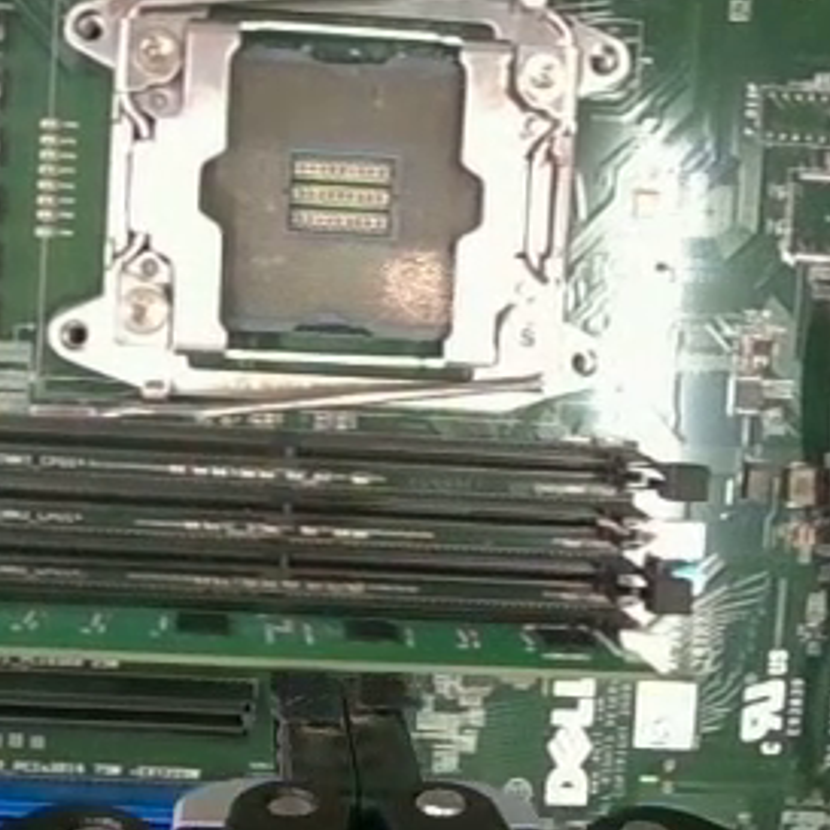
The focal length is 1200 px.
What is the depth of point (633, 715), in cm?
22.9
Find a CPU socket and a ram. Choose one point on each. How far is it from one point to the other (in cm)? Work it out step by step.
CPU socket: pixel (345, 199), depth ~ 21.9 cm
Ram: pixel (250, 624), depth ~ 21.1 cm
Offset across the image ~ 7.8 cm
Depth offset = 21.9 - 21.1 = 0.8 cm
Total distance = sqrt(offset across the image**2 + depth offset**2) = sqrt(7.8**2 + 0.8**2) = 7.8 cm
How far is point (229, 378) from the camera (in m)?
0.220
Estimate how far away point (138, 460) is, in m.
0.221
